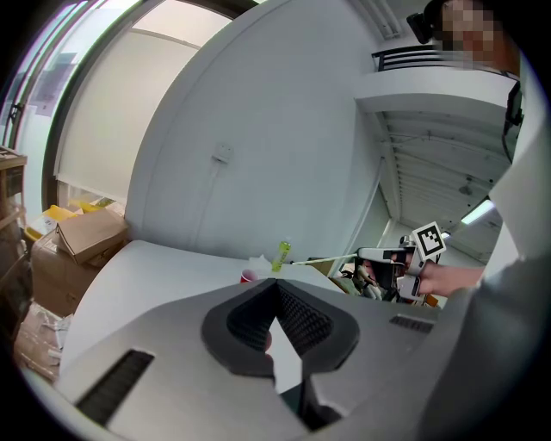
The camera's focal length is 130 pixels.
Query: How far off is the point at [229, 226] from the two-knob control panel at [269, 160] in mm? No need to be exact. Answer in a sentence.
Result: The camera can't see the two-knob control panel from here.
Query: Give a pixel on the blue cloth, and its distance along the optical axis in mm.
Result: I can't spot any blue cloth.
Query: Where in the image can you see the cup?
Result: [249, 276]
